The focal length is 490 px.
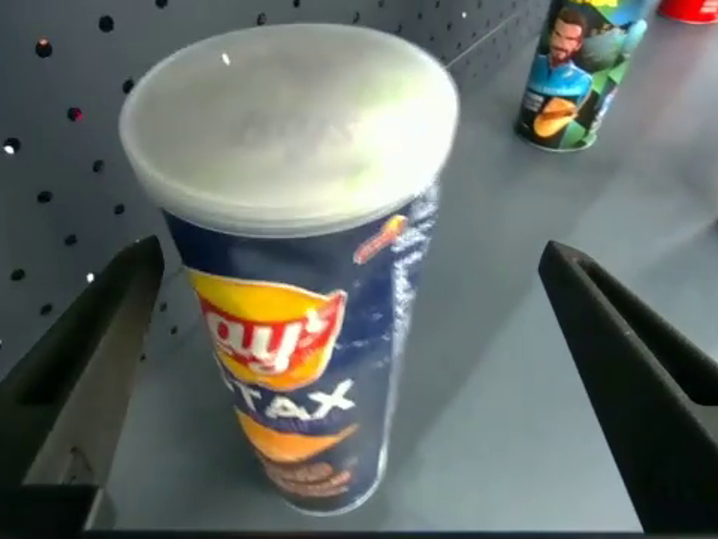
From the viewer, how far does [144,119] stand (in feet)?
0.32

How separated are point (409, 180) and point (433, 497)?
20.3cm

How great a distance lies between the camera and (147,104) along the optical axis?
0.326ft

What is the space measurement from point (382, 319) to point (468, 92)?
0.42 m

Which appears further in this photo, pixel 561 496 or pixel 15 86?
pixel 561 496

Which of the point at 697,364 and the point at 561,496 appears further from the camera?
the point at 561,496

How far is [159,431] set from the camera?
0.27 metres

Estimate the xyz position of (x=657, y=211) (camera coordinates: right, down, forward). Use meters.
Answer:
(0.224, -0.043, 0.389)

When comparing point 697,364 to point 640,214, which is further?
point 640,214

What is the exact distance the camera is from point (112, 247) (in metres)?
0.23

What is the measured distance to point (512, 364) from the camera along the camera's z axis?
0.977ft

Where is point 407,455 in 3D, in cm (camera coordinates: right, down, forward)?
(2.5, 9.9, 26.1)

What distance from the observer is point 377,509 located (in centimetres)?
24.3

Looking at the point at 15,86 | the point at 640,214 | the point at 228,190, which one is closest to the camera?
the point at 228,190

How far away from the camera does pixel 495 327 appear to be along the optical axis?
1.037ft

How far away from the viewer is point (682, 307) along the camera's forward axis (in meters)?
0.33

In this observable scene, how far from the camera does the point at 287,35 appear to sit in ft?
0.38

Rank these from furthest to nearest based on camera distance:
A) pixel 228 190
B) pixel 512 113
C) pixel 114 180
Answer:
pixel 512 113 > pixel 114 180 > pixel 228 190

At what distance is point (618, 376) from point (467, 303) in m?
0.23

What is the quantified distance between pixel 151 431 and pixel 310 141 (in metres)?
0.23

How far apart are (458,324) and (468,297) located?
0.077 feet

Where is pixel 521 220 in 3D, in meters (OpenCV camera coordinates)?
(0.121, -0.036, 0.381)

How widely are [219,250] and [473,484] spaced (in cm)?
21.1
